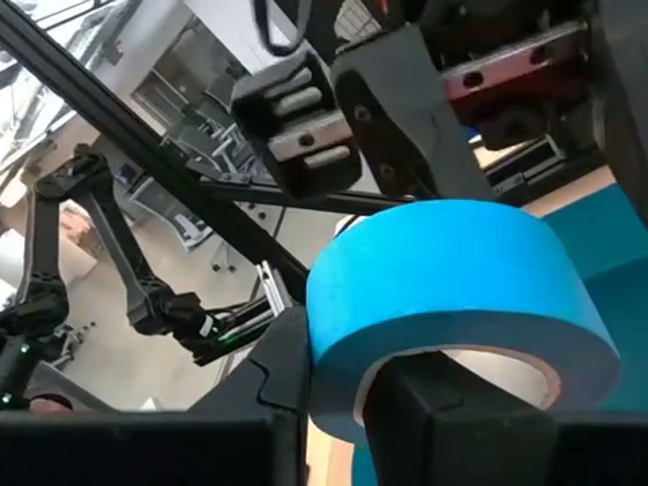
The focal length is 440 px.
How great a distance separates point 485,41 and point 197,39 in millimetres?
4880

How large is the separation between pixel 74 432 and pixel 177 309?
0.680 m

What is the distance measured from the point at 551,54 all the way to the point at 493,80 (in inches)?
0.68

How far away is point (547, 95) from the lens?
0.501 ft

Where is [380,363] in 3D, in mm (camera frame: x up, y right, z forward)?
(-22, 10, 80)

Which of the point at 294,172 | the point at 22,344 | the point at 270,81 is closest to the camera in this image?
the point at 270,81

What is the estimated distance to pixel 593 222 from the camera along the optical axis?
1.081ft

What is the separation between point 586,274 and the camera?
1.164 ft

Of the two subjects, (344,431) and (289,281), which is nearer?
(344,431)

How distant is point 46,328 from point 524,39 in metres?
0.577

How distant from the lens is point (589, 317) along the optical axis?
0.079m

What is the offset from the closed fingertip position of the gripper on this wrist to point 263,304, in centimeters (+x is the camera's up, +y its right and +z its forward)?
(-7.9, -9.9, 58.8)

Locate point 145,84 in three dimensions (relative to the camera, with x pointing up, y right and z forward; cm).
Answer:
(164.0, -185.5, 438.1)

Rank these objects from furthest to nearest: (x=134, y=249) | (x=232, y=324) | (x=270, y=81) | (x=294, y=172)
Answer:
1. (x=232, y=324)
2. (x=134, y=249)
3. (x=294, y=172)
4. (x=270, y=81)

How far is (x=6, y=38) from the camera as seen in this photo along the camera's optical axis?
406 millimetres

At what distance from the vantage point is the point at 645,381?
0.287 metres

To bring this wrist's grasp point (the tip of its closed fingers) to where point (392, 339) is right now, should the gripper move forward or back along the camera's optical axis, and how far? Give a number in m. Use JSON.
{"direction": "back", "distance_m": 0.033}

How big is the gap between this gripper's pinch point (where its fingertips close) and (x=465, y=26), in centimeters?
10.2

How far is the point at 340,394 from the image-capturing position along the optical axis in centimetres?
8.7

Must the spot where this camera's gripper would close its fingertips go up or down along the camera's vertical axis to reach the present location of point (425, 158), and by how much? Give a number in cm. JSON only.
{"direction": "up", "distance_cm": 4.3}

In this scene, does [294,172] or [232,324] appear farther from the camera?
[232,324]

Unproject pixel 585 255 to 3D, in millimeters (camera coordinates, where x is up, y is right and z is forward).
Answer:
(-10, 196, 346)

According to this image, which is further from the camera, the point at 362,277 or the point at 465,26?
the point at 465,26

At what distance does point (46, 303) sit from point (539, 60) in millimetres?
567

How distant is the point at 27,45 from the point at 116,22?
460.5 centimetres

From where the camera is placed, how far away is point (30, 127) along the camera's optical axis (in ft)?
13.042

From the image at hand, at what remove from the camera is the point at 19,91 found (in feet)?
12.679
